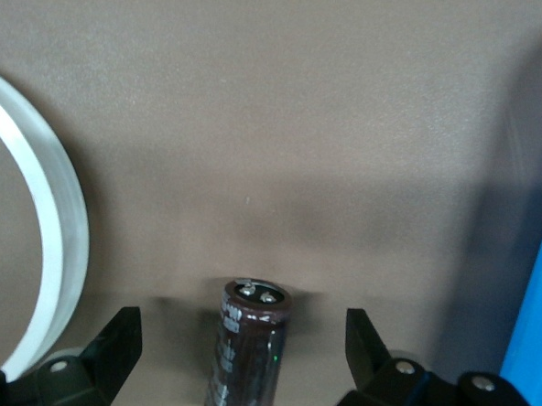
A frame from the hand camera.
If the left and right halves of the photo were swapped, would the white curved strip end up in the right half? yes
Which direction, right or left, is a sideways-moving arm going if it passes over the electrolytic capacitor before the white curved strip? left
